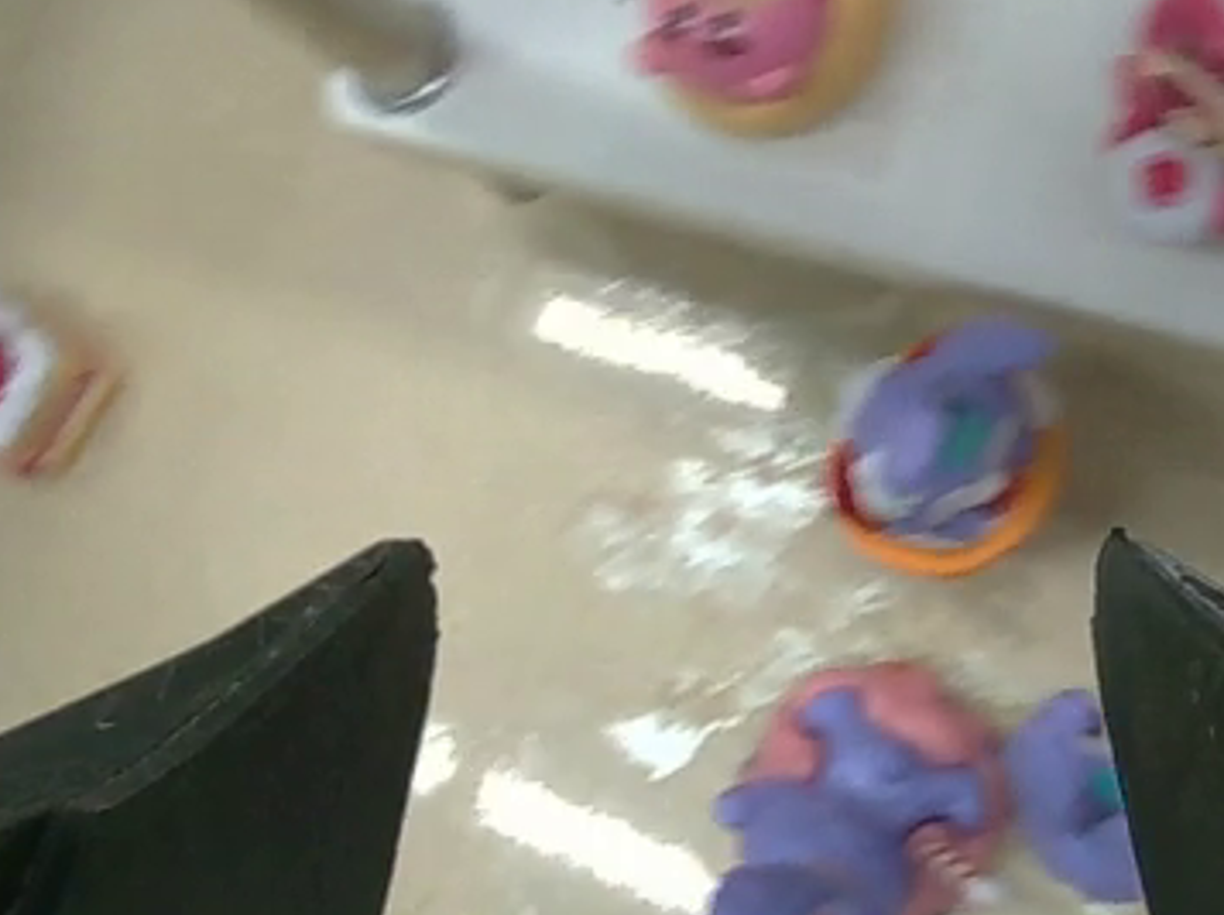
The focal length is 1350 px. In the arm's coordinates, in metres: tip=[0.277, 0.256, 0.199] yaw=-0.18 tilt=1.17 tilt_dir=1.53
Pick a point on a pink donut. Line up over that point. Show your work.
Pink donut: at (855, 824)
Where the gripper would land: (1009, 678)
Gap right in the picture ≈ -0.027 m
Gap up in the picture ≈ -0.032 m
Picture right, in the arm's axes = (cos(yaw), sin(yaw)) = (cos(-0.18), sin(-0.18)) = (0.984, -0.179)
Picture up, in the arm's axes = (-sin(yaw), cos(yaw)) = (0.179, 0.984)
Move = gap right * picture right + gap up * picture up = -0.027 * (0.984, -0.179) + (-0.032) * (0.179, 0.984) = (-0.032, -0.027) m
New position = tip + move = (0.277, 0.256) + (-0.032, -0.027) = (0.245, 0.229) m
Distance to move = sqrt((-0.032)^2 + (-0.027)^2) = 0.042 m
Lined up before the move (within 0.02 m)? 0.042 >= 0.02, so no
